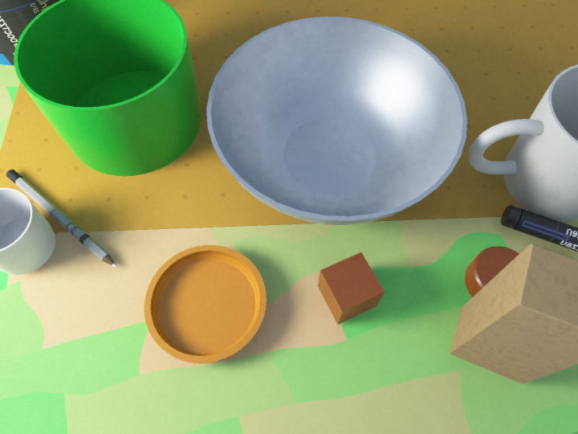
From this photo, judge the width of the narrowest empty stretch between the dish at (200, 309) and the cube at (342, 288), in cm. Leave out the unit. 3.7
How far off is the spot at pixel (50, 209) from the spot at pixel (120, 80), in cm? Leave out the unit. 13.4
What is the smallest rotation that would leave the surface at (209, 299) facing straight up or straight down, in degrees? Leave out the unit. 0
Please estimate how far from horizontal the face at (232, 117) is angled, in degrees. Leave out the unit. 59
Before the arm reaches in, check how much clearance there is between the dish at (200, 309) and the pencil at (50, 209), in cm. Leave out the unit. 3.2
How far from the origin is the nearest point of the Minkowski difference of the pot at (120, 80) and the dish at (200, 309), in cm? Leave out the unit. 8.0
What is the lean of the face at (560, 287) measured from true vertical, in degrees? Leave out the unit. 90
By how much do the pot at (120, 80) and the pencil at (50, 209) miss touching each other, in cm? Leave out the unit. 3.9
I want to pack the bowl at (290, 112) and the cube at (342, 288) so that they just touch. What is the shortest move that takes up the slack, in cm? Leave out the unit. 1.9
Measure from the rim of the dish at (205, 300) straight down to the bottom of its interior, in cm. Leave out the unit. 1.0
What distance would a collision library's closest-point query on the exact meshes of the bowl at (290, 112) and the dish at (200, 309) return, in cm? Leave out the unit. 4.0
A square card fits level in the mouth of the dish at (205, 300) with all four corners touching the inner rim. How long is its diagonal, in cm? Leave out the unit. 7.2
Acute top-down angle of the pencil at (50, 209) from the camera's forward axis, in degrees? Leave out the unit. 51
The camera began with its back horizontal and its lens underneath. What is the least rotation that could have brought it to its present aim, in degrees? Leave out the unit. 28
